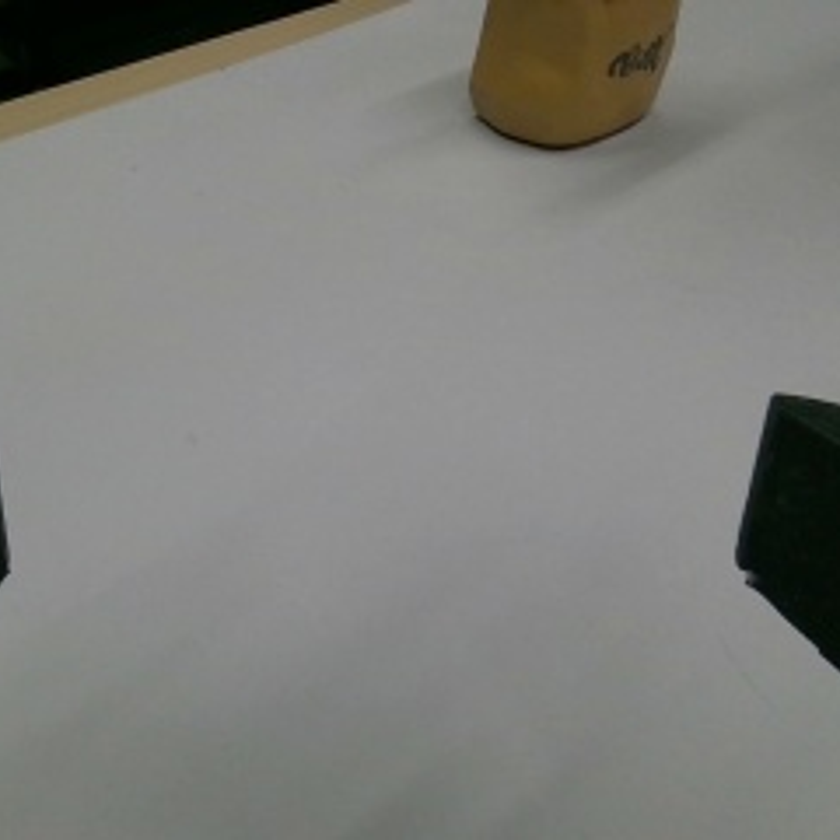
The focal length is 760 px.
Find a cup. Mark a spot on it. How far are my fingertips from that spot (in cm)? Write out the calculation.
Where the fingertips would meet: at (383, 470), depth ≈ 11.4 cm
Cup: at (575, 68), depth ≈ 29.6 cm
Forward = object depth - fingertip depth = 29.6 - 11.4 = 18.2 cm
Right of the fingertips ≈ 9.1 cm
Down from the fingertips ≈ -14.6 cm
Straight-line distance = √(forward² + right² + down²) = √(18.2² + 9.1² + (-14.6)²) = 25.0 cm
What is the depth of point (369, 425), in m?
0.21
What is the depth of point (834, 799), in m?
0.14
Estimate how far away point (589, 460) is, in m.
0.20
